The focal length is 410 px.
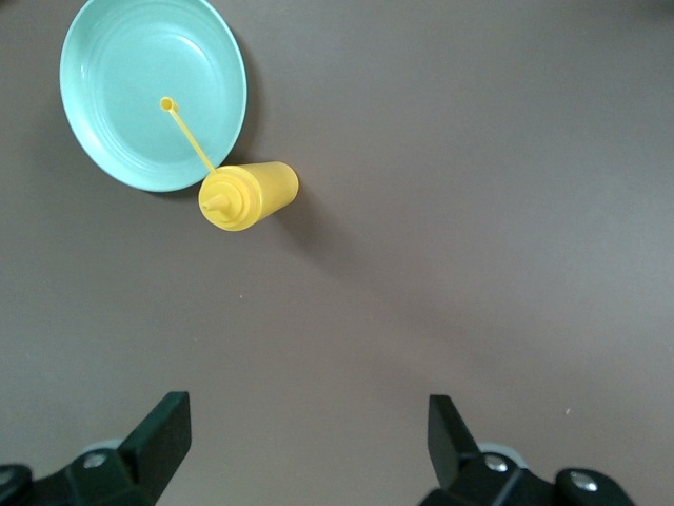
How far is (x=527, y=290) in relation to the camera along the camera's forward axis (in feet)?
1.366

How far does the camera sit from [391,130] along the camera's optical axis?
1.316 ft

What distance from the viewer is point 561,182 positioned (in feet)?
1.278

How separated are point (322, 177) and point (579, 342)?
31.7cm

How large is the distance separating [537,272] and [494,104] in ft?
0.561

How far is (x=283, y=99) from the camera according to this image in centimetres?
40.9

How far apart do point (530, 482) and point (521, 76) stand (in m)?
0.372

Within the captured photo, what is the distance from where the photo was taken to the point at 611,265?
0.400 metres

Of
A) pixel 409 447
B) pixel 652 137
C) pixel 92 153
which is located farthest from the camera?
pixel 409 447

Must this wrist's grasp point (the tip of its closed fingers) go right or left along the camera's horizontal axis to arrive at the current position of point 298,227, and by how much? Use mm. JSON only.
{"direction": "left", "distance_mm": 33}

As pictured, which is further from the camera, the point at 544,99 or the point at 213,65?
the point at 213,65

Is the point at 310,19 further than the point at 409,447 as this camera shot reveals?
No

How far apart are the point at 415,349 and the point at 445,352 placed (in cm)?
3.3

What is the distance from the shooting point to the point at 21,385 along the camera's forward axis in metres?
0.535

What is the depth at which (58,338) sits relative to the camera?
1.677 feet

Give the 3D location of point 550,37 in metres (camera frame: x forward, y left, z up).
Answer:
(0.365, -0.191, 0.197)

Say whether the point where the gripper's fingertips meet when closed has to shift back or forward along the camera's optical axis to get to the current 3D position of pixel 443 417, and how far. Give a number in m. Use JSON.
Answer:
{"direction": "back", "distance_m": 0.037}

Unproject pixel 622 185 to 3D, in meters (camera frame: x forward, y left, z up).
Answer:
(0.383, -0.269, 0.066)

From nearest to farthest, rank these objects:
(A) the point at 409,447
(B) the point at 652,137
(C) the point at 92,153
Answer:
1. (B) the point at 652,137
2. (C) the point at 92,153
3. (A) the point at 409,447

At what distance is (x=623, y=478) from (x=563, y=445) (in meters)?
0.074

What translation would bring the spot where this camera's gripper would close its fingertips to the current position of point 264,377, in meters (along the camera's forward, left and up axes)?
(0.317, 0.077, -0.086)

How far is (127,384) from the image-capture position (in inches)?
20.12

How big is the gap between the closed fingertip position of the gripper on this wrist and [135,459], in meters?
0.069

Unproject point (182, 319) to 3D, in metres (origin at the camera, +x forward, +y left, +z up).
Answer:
(0.480, 0.185, -0.077)

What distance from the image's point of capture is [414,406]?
462 millimetres

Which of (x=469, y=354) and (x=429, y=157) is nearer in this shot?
(x=429, y=157)

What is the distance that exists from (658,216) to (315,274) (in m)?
0.340
